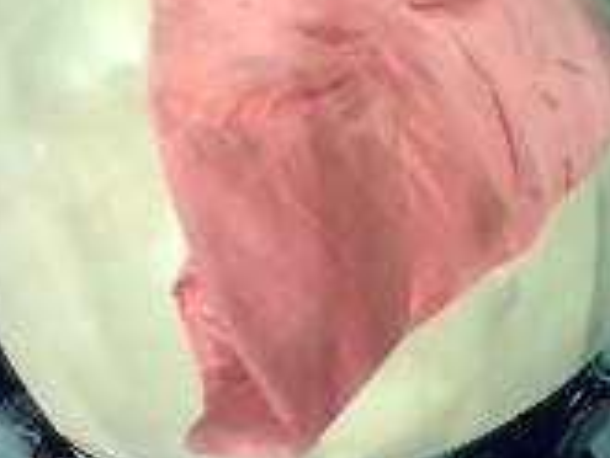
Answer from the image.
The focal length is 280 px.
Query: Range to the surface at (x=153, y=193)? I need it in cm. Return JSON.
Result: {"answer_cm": 17.3}
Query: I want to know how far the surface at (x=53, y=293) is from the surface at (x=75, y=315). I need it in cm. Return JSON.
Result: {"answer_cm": 3.1}
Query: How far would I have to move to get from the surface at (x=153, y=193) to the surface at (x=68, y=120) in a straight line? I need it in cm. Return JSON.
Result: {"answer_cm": 9.7}
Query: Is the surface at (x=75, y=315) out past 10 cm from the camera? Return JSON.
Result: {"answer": true}
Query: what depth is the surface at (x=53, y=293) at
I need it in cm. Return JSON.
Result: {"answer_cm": 17.7}
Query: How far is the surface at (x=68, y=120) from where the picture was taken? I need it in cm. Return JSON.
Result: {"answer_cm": 15.4}
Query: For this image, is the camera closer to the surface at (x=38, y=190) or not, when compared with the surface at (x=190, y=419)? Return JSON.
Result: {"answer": true}
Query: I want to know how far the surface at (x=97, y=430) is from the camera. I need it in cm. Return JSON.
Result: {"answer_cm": 21.1}
